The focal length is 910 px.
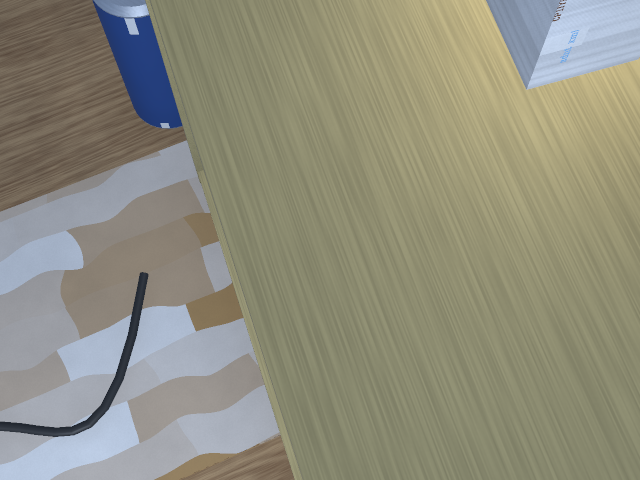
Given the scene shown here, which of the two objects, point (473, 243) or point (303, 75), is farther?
point (303, 75)

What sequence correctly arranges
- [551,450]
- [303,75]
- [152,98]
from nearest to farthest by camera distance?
[551,450] → [303,75] → [152,98]

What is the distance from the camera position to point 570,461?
250 mm

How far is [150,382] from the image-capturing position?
0.557 meters

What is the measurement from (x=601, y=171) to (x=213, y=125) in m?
0.123

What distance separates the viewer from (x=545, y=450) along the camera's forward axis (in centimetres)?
25.1

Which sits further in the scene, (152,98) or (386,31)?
(152,98)

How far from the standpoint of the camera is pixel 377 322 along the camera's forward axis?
0.266 metres

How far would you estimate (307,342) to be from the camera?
264 mm

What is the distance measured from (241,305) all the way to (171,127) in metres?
0.143

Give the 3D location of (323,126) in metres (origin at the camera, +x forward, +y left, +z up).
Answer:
(0.291, -0.001, 0.036)

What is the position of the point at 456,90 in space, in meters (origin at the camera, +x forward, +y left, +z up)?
(0.295, -0.044, 0.049)

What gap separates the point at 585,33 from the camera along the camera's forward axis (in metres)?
0.272

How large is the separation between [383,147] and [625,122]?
78 millimetres

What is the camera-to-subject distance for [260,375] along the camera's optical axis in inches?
21.98

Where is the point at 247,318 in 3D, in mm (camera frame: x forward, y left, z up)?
(555, 44, -48)

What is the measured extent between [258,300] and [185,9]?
0.107 m

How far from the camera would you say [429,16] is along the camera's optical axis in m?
0.306

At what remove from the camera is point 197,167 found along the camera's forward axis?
0.588m

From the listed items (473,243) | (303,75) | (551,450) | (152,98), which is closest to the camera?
(551,450)

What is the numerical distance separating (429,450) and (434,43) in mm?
134

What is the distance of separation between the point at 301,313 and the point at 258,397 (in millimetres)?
298

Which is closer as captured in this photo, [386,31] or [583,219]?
[583,219]
